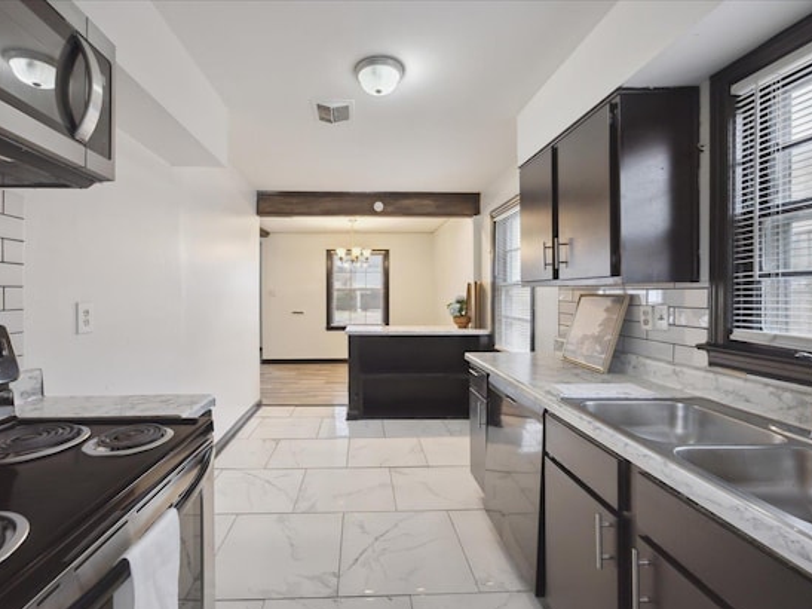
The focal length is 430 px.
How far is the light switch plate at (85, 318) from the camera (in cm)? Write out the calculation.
Endpoints: (83, 302), (84, 334)
Physical size ≈ 13.7 cm
Size in the image = sqrt((84 - 83)^2 + (334 - 302)^2) = 32 px
Depth = focal length * physical size / size in the image = 430 * 13.7 / 32 = 184.1 cm
